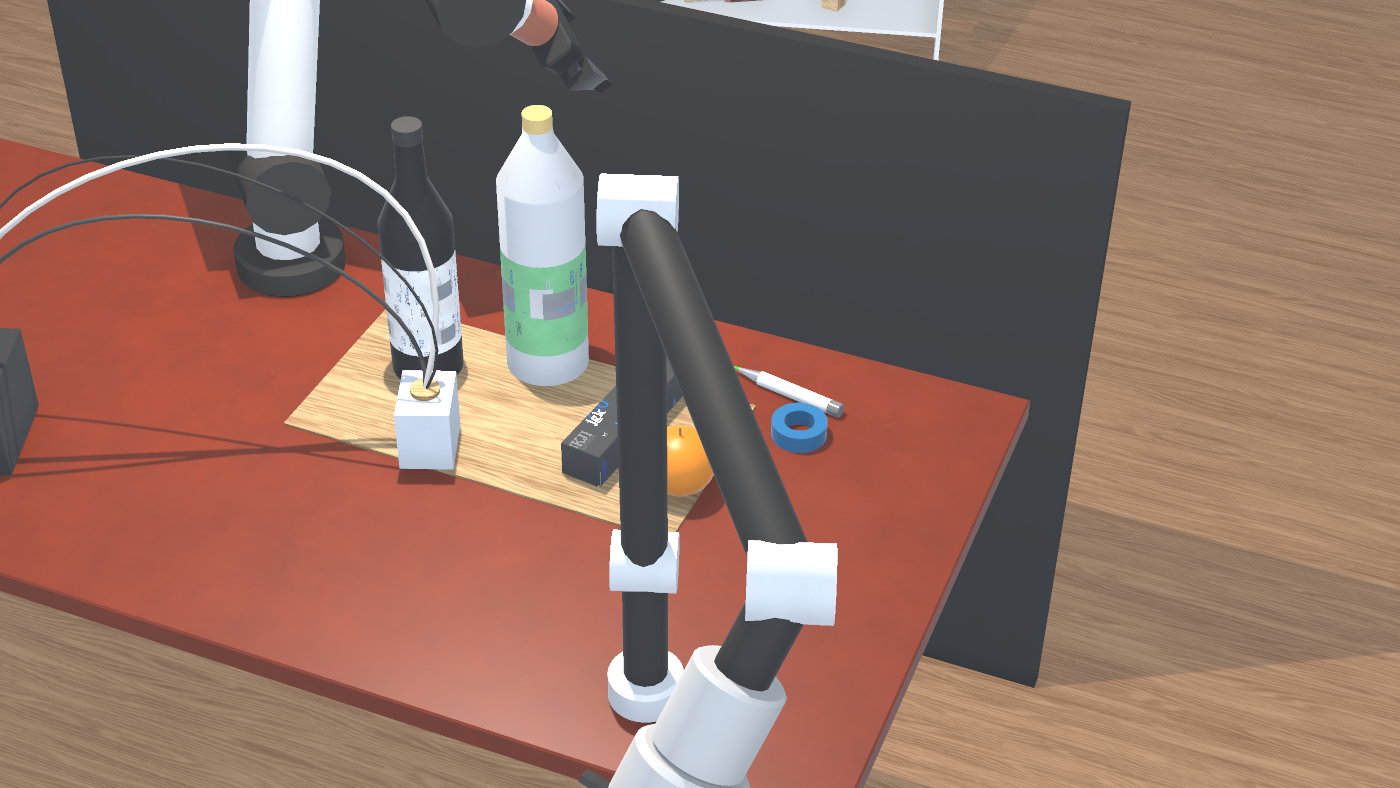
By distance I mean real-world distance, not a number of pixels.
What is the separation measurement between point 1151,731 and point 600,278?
3.127 feet

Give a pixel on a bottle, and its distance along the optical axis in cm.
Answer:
[412, 259], 215.0 cm

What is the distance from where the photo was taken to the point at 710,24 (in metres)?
2.464

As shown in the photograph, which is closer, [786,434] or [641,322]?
[641,322]

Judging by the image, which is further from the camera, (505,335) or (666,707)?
(505,335)

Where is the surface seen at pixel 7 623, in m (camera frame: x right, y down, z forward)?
(-0.971, 0.322, 2.985)

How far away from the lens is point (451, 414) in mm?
2126

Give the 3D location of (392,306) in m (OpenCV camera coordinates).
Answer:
(-0.318, -0.090, 2.202)

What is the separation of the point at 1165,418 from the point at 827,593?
7.000 feet

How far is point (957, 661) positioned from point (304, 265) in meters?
1.105

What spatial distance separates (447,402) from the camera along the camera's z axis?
6.949 feet

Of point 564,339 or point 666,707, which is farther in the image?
point 564,339

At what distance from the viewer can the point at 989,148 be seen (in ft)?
7.940

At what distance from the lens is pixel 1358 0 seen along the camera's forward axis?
14.419 ft

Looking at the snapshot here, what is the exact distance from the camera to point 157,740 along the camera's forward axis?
2.823m

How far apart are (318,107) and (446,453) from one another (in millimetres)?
809

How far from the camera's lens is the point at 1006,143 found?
7.898 feet

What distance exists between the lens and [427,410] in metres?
2.108
